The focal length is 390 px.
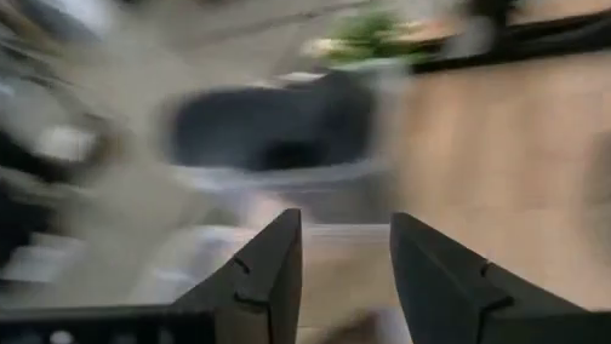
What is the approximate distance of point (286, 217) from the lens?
10.1 cm

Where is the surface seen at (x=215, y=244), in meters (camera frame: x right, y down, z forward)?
(-0.105, 0.083, 0.461)

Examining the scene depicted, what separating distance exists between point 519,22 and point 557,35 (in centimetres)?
5.2

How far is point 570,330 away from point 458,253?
0.036 meters

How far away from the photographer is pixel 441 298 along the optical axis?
74 millimetres

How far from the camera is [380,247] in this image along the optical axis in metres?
0.345

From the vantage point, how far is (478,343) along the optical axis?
0.063 m

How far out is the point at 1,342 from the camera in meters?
0.036

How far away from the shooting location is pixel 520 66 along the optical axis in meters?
0.551

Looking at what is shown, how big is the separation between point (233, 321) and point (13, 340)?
20mm

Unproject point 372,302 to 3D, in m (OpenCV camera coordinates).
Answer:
(0.051, 0.099, 0.300)

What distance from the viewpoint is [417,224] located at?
0.094 m

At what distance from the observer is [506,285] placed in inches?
2.60

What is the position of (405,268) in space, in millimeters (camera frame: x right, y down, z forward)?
(23, 23, 92)

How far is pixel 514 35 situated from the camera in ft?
1.769

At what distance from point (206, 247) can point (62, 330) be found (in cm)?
44.3

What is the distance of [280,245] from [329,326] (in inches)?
8.92
